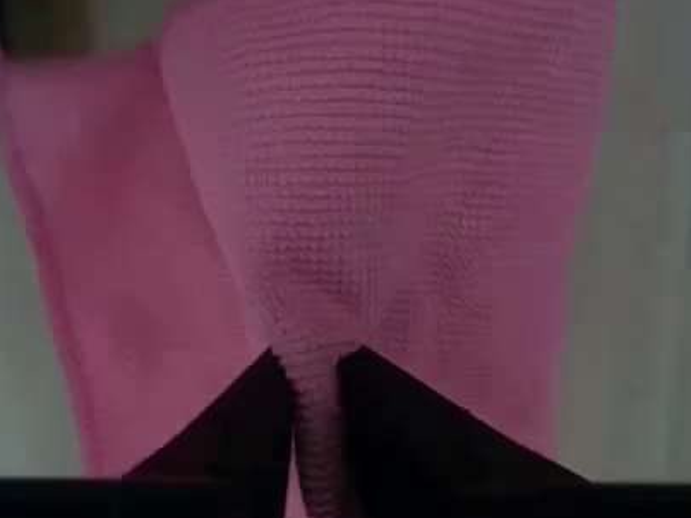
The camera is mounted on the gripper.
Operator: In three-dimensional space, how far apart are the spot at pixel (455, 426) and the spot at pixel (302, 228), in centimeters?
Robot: The distance is about 4.3 centimeters.
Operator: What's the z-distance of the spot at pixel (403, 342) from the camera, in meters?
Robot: Around 0.118 meters.
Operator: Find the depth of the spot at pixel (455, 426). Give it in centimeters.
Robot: That's 7.3 centimeters.
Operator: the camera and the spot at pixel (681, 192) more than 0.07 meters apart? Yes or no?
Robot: Yes.
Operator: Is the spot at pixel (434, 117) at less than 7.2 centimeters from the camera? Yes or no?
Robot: No.
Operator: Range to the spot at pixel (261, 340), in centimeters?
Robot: Close to 9.3 centimeters.
